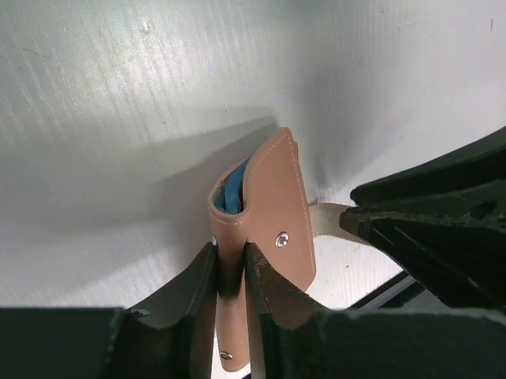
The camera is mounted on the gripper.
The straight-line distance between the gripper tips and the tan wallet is 27mm.
